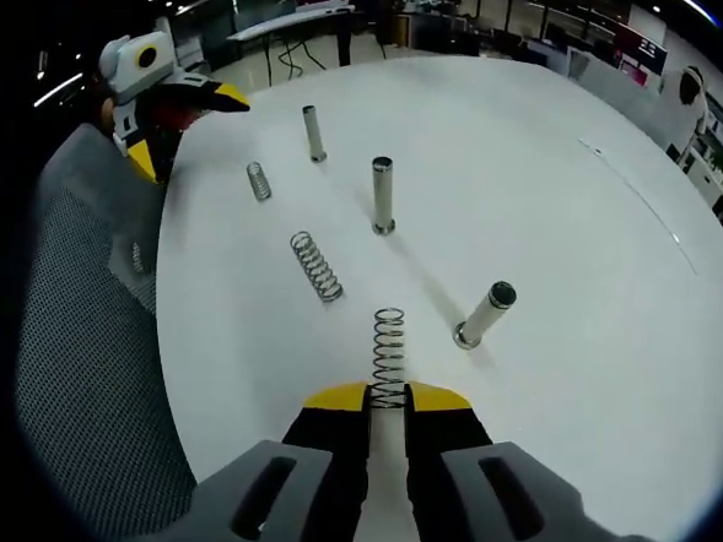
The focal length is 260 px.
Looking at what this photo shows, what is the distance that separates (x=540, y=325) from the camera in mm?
135

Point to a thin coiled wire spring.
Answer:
[388,340]

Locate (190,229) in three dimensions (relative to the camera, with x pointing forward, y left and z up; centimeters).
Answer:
(21.6, 17.0, 4.1)

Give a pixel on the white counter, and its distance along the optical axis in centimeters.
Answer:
(565,202), 19.0 centimeters

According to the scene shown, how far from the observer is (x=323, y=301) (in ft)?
0.529

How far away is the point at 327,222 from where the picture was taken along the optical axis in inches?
7.71

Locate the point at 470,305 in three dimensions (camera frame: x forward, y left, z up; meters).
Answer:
(0.149, -0.067, -0.022)

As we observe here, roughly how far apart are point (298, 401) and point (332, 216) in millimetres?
135

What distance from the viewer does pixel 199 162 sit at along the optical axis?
0.290 m

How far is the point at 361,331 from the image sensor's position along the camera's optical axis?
0.148 metres

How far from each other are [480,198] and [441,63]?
1.723 feet

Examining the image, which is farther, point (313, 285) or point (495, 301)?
point (313, 285)

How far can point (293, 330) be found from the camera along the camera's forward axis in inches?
6.01

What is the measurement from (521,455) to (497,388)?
85 millimetres

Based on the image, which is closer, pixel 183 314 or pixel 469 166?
pixel 183 314

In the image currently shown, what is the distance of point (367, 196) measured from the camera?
8.13 inches

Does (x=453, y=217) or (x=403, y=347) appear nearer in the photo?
(x=403, y=347)

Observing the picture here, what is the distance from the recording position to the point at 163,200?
0.266 meters

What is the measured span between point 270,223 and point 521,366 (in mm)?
208
